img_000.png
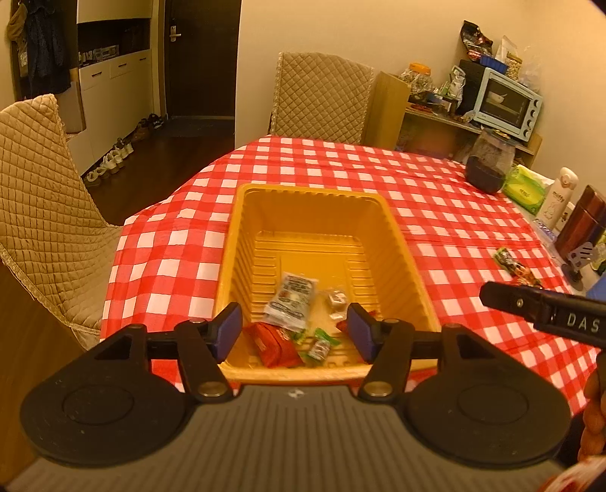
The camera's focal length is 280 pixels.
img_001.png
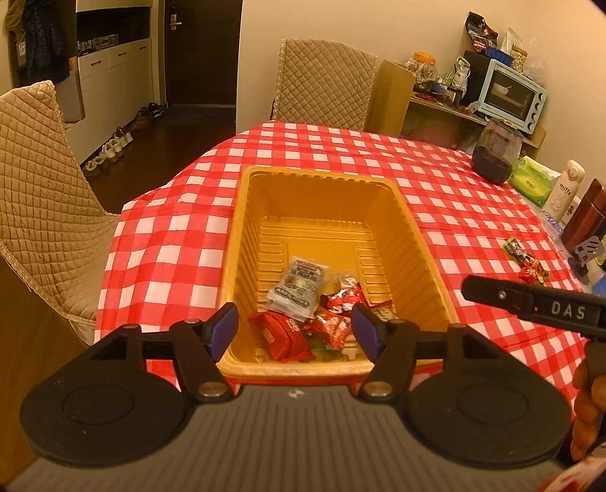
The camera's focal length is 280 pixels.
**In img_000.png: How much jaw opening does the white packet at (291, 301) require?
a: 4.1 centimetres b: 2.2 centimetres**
a

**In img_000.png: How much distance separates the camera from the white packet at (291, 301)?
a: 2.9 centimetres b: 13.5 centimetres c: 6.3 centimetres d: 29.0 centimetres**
d

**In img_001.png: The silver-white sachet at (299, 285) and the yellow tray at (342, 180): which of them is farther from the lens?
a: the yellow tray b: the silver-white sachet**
a

